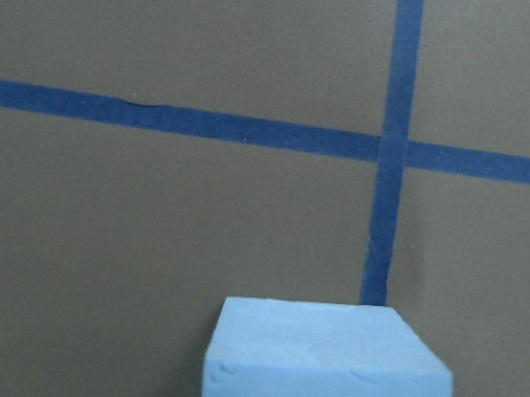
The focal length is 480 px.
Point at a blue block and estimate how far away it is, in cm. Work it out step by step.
Location: (280, 355)
Opposite edges: (206, 354), (433, 354)
Apparent size = 433 − 206 = 227 px
Real size ≈ 6.1 cm
Depth = focal length × real size ÷ apparent size = 480 × 6.1 ÷ 227 = 12.9 cm
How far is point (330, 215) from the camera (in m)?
0.18
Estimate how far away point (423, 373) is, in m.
0.12
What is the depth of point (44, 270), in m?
0.18
